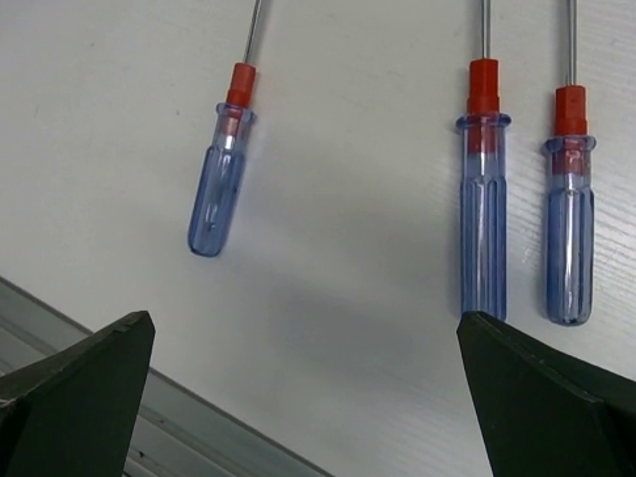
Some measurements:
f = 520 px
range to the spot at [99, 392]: 11.2 cm.
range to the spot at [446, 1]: 24.6 cm.
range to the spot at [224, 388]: 28.4 cm.
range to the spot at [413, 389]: 25.2 cm.
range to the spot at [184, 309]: 29.1 cm.
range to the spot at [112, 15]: 30.5 cm.
